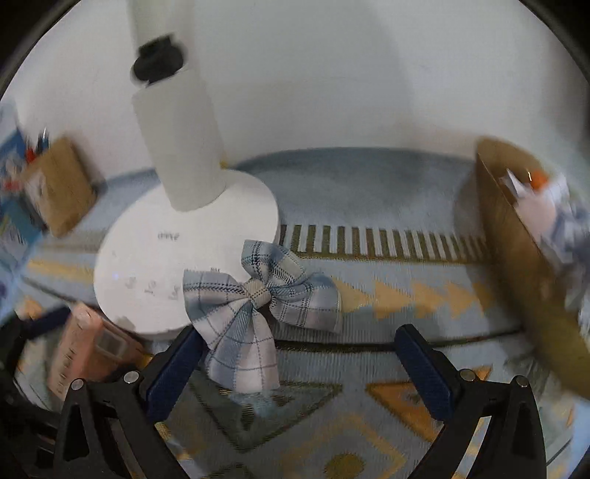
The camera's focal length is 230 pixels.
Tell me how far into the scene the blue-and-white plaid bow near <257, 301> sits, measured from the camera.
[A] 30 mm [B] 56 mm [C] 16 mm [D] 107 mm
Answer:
D
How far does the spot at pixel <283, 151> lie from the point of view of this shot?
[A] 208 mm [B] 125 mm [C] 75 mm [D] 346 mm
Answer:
A
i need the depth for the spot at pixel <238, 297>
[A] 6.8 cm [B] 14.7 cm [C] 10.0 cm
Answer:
C
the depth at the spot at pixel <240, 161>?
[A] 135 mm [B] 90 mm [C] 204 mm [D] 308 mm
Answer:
C
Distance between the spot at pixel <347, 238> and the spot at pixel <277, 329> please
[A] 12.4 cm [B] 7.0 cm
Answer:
B
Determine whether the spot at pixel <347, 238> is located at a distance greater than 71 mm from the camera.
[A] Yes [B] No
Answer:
A
